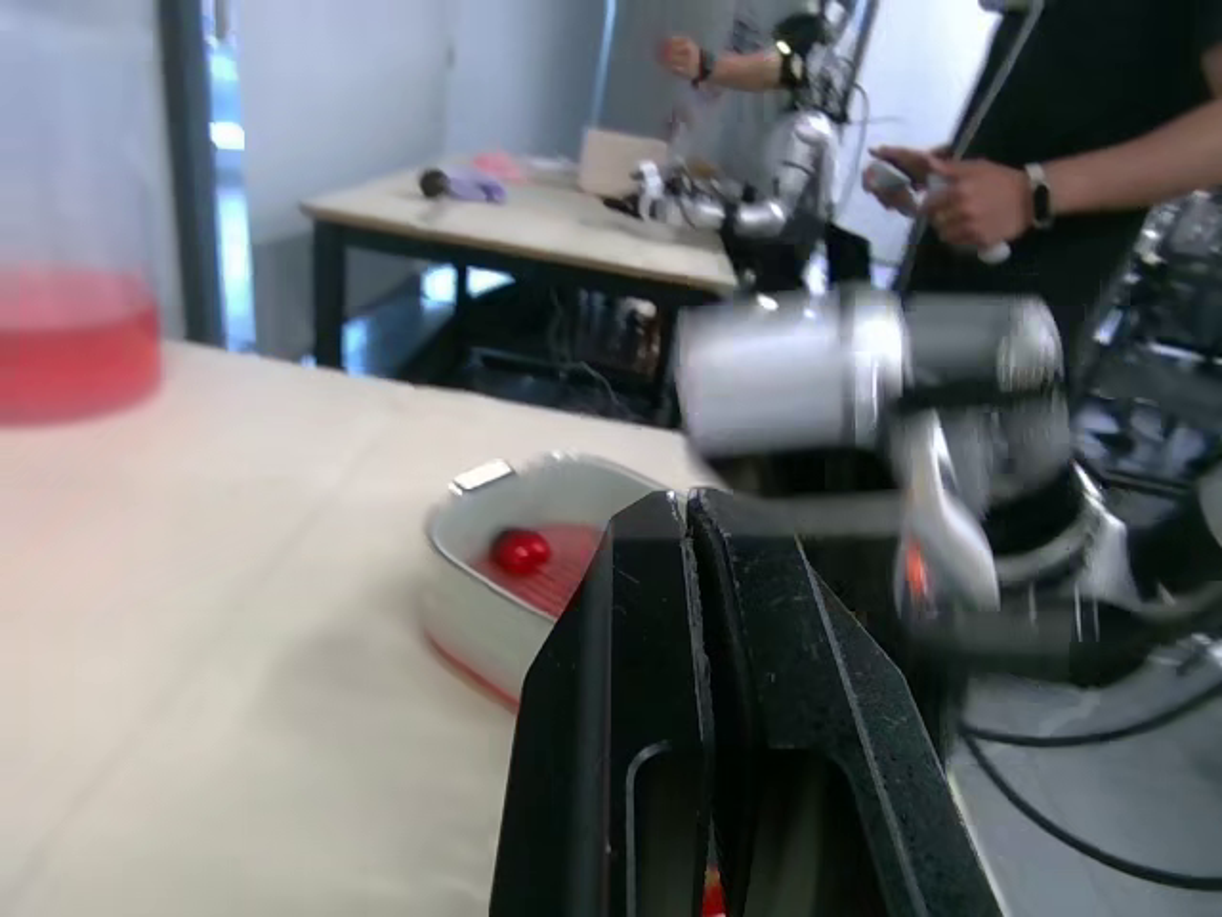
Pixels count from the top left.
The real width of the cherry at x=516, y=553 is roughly 3.4 cm.
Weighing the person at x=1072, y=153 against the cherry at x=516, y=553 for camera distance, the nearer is the cherry.
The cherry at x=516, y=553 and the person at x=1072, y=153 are 89.4 cm apart.
